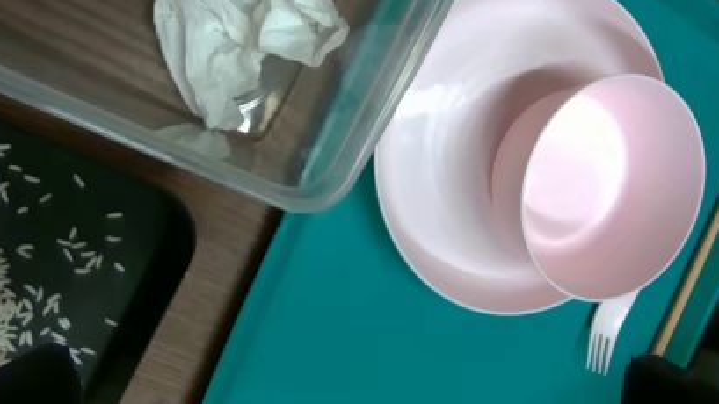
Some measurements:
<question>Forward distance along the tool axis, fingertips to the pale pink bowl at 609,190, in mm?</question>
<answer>Approximately 236 millimetres.</answer>
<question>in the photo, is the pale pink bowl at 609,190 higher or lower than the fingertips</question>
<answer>Higher.</answer>
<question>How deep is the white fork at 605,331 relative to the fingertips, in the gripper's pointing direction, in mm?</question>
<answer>Approximately 212 millimetres.</answer>
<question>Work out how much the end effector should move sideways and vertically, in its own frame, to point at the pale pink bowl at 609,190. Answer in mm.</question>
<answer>156 millimetres to the right; 89 millimetres down.</answer>
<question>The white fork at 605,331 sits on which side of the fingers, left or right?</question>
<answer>Right.</answer>
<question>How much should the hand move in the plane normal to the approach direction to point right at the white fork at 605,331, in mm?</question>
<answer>163 millimetres to the right; 179 millimetres down.</answer>
